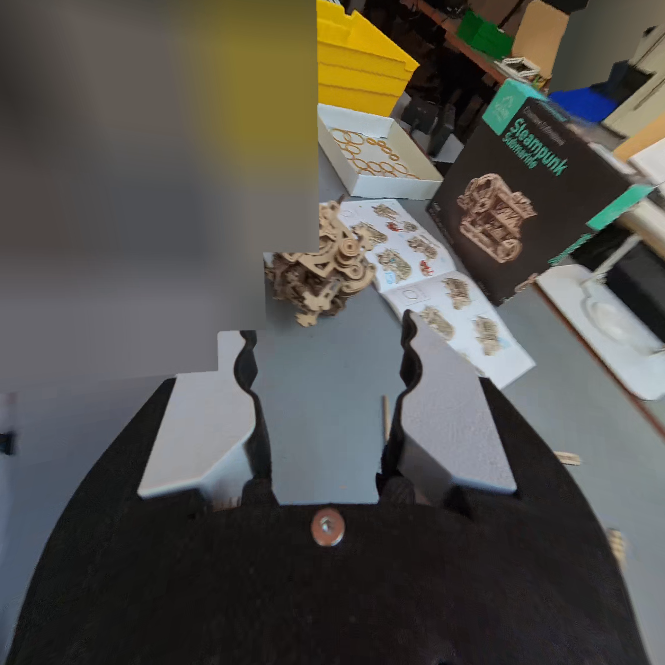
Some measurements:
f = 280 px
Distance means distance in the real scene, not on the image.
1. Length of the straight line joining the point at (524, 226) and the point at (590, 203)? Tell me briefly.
Roughly 61 millimetres in a straight line.
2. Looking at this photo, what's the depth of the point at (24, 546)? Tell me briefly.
Close to 146 millimetres.
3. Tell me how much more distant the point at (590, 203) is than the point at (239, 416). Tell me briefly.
Around 186 millimetres, I think.
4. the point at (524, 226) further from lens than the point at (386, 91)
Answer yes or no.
no
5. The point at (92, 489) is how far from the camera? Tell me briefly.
Approximately 60 millimetres.
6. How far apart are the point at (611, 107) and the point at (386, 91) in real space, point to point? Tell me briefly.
~1982 millimetres
